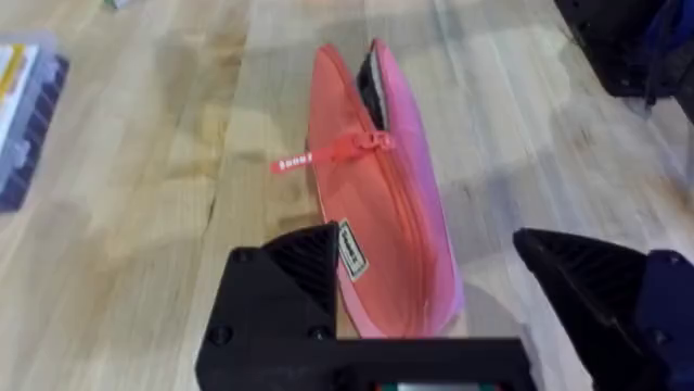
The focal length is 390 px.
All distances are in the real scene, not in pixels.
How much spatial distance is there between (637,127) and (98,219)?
0.49 m

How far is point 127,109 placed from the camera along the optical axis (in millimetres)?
379

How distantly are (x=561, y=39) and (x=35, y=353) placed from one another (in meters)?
0.57

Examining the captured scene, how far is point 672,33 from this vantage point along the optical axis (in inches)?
15.54

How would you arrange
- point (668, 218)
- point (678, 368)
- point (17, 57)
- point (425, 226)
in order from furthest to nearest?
point (17, 57)
point (668, 218)
point (425, 226)
point (678, 368)

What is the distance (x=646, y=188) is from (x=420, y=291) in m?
0.26

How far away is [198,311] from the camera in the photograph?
0.27 m

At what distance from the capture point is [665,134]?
380mm

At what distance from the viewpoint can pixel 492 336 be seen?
27.3 cm

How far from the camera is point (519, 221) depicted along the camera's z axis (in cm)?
32.1

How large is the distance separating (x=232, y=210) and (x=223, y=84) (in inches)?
6.07

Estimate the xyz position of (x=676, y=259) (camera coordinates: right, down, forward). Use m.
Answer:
(0.102, 0.018, 0.121)

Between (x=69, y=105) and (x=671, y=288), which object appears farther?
(x=69, y=105)

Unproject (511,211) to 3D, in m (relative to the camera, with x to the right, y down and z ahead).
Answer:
(0.138, 0.009, 0.325)

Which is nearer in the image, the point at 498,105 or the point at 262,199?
the point at 262,199

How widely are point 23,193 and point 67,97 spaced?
0.12 metres

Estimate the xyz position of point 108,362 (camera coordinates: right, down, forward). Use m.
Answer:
(-0.151, 0.104, 0.253)

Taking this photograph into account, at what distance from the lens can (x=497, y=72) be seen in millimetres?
424

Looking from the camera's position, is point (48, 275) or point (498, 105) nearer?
point (48, 275)

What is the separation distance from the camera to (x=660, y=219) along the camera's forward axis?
32.6cm

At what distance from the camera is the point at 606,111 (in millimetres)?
395

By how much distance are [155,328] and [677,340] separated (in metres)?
0.27

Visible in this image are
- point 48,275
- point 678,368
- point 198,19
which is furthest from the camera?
point 198,19
